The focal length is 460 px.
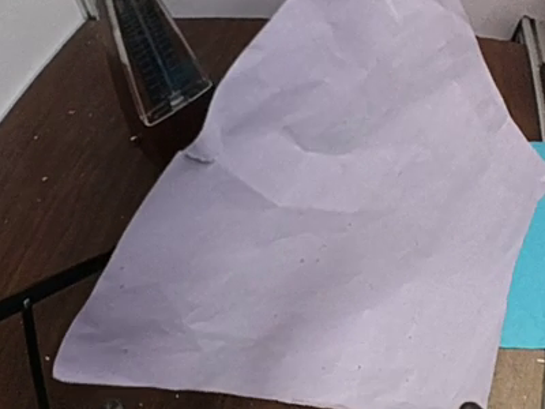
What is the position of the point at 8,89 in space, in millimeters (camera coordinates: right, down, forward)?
(-411, -176, 618)

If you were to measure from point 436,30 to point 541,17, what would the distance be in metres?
0.552

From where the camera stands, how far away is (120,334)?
0.175 meters

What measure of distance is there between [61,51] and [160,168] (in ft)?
1.212

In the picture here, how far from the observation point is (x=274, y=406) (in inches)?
12.72

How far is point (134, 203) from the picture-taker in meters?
0.457

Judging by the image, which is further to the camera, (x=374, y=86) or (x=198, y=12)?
(x=198, y=12)

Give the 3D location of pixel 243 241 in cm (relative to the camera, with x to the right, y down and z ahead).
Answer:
(-1.1, 1.4, 17.3)

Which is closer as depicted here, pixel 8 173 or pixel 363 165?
pixel 363 165

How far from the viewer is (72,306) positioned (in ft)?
1.304

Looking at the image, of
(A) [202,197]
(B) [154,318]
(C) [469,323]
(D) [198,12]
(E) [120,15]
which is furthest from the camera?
(D) [198,12]

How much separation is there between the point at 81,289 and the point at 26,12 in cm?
48.7

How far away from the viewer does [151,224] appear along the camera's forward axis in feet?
0.507

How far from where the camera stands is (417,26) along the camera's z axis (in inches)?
5.79

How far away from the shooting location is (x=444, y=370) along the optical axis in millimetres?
300

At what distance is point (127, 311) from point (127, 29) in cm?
28.7

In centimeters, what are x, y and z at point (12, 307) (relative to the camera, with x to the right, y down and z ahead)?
(-16.3, 6.5, 25.2)

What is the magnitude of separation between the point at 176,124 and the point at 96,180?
0.124m

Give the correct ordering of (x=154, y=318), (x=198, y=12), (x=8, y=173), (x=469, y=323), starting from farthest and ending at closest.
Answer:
(x=198, y=12) → (x=8, y=173) → (x=469, y=323) → (x=154, y=318)

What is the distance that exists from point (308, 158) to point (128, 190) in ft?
1.131

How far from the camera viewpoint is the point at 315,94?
153mm

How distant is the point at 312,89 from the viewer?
0.496ft
